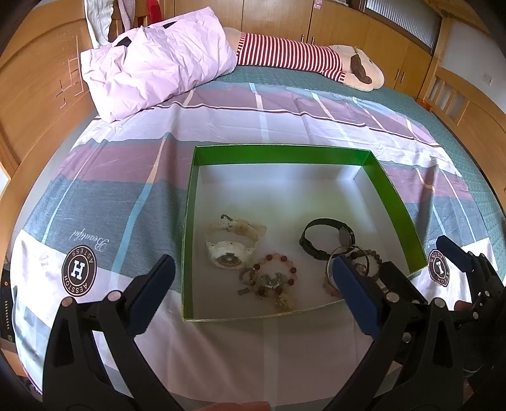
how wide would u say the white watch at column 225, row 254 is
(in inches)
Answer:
It measures about 2.2 in.
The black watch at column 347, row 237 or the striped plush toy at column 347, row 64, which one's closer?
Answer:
The black watch, I think.
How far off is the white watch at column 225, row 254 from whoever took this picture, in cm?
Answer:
Its depth is about 19.2 cm.
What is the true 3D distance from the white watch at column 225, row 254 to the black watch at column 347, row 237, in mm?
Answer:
I get 157 mm.
